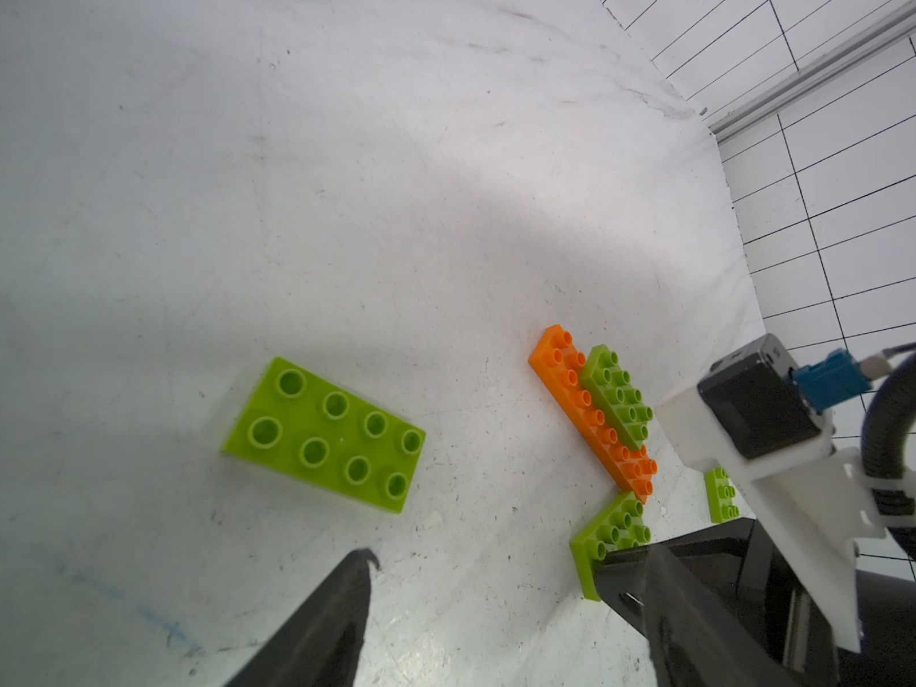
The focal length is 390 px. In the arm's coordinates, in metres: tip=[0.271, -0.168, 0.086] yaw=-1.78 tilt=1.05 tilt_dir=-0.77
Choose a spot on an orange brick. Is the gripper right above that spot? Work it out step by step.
Orange brick: pixel (556, 361)
Spot straight below the gripper: (360, 540)
Offset right in the picture: about 0.102 m
Offset up in the picture: about 0.083 m
Picture right, in the arm's axes = (cos(yaw), sin(yaw)) = (cos(-1.78), sin(-1.78)) = (-0.208, -0.978)
Picture up, in the arm's axes = (-sin(yaw), cos(yaw)) = (0.978, -0.208)
Move = offset right * picture right + offset up * picture up = 0.102 * (-0.208, -0.978) + 0.083 * (0.978, -0.208) = (0.060, -0.117) m
Goal = tip + move = (0.271, -0.168) + (0.060, -0.117) = (0.331, -0.285) m
Length of the move = sqrt(0.060^2 + (-0.117)^2) = 0.131 m
Lined up (within 0.02 m)? 0.131 >= 0.02, so no
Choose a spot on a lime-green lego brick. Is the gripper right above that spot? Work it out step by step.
Lime-green lego brick: pixel (308, 430)
Spot straight below the gripper: (360, 540)
Offset right in the picture: about -0.028 m
Offset up in the picture: about 0.034 m
Picture right, in the arm's axes = (cos(yaw), sin(yaw)) = (cos(-1.78), sin(-1.78)) = (-0.208, -0.978)
Picture up, in the arm's axes = (-sin(yaw), cos(yaw)) = (0.978, -0.208)
Move = offset right * picture right + offset up * picture up = -0.028 * (-0.208, -0.978) + 0.034 * (0.978, -0.208) = (0.039, 0.020) m
Goal = tip + move = (0.271, -0.168) + (0.039, 0.020) = (0.310, -0.148) m
Length of the move = sqrt(0.039^2 + 0.020^2) = 0.044 m
Lined up (within 0.02 m)? 0.044 >= 0.02, so no
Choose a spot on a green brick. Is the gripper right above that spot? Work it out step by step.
Green brick: pixel (605, 380)
Spot straight below the gripper: (360, 540)
Offset right in the picture: about 0.136 m
Offset up in the picture: about 0.077 m
Picture right, in the arm's axes = (cos(yaw), sin(yaw)) = (cos(-1.78), sin(-1.78)) = (-0.208, -0.978)
Picture up, in the arm's axes = (-sin(yaw), cos(yaw)) = (0.978, -0.208)
Move = offset right * picture right + offset up * picture up = 0.136 * (-0.208, -0.978) + 0.077 * (0.978, -0.208) = (0.047, -0.149) m
Goal = tip + move = (0.271, -0.168) + (0.047, -0.149) = (0.318, -0.317) m
Length of the move = sqrt(0.047^2 + (-0.149)^2) = 0.156 m
Lined up (within 0.02 m)? 0.156 >= 0.02, so no
